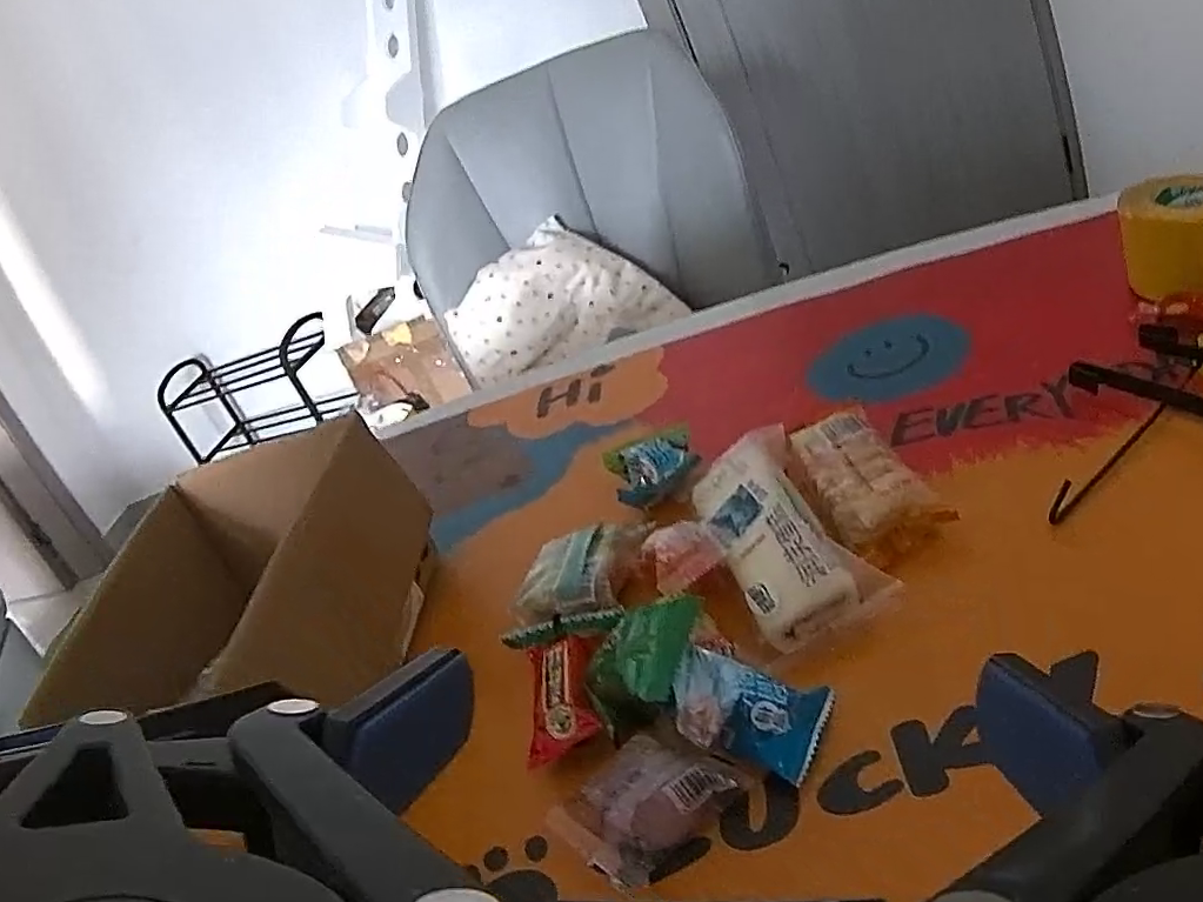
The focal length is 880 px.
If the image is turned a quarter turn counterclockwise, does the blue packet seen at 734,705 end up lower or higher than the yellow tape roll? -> lower
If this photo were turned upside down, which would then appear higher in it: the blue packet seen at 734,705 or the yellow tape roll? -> the blue packet
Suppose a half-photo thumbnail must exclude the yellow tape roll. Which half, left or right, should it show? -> left
